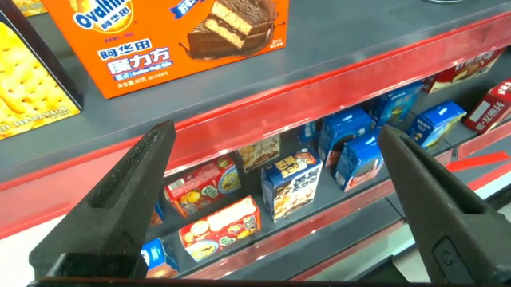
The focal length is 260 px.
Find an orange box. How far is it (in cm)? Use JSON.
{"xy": [160, 40], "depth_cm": 19.3}
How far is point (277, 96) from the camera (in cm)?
20.8
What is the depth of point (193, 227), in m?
0.45
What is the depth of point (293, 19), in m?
0.28
